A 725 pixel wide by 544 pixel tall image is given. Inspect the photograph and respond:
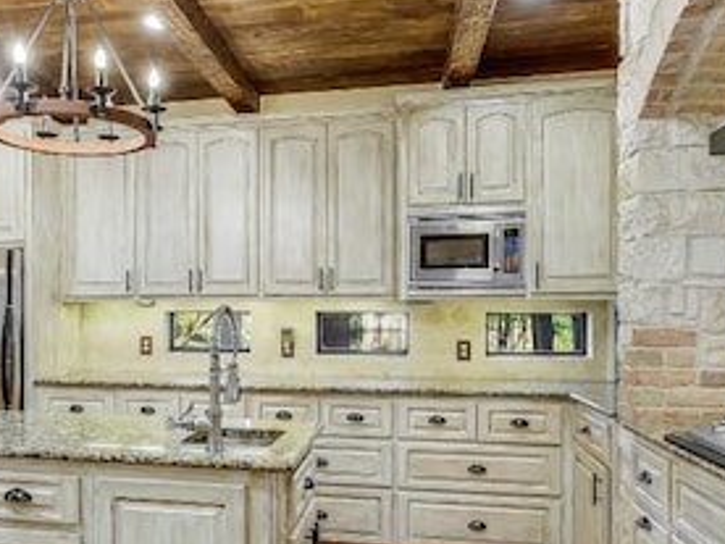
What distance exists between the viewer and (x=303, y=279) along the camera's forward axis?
14.6 ft

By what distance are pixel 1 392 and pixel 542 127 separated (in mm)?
3334

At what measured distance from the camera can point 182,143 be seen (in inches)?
178

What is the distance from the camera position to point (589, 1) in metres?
3.72

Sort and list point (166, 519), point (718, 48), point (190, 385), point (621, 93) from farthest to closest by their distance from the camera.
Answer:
point (190, 385) → point (621, 93) → point (718, 48) → point (166, 519)

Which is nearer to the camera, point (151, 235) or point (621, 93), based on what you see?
point (621, 93)

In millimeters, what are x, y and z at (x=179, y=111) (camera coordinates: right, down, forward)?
(-1230, -1054, 4992)

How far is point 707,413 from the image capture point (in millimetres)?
3075

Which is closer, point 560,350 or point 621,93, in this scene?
point 621,93

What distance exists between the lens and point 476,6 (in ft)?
10.8

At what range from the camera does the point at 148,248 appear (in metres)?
4.52

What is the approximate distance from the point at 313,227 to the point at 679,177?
6.53ft

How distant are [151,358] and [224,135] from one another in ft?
4.97

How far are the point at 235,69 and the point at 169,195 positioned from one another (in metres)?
0.84

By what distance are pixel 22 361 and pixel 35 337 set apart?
168mm

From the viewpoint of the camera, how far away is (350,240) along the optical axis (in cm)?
442

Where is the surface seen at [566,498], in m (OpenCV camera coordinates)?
(0.99, 1.14, 3.95)

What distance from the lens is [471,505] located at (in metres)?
4.01

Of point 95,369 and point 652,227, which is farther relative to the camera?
point 95,369

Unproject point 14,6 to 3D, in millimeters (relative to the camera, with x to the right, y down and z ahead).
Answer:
(-1642, -1242, 3455)

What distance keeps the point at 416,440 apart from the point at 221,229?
1647mm

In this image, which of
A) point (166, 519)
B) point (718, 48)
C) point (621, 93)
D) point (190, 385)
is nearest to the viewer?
point (166, 519)

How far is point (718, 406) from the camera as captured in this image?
3081 mm
